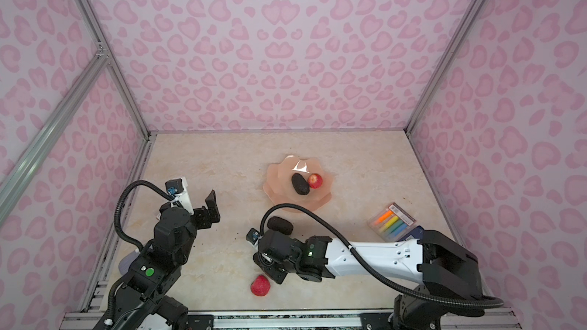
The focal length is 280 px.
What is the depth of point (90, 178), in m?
0.91
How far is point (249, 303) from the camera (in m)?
0.80
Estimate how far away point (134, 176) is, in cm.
114.6
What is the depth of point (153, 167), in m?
1.12
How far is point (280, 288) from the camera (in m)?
0.82
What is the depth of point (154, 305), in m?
0.52
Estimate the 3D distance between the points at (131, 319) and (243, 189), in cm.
61.3
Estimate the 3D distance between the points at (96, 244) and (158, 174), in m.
0.32
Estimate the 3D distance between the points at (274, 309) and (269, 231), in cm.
29.9
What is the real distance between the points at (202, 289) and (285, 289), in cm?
24.6
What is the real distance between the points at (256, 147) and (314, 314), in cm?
65.5
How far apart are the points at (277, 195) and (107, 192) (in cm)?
61.7
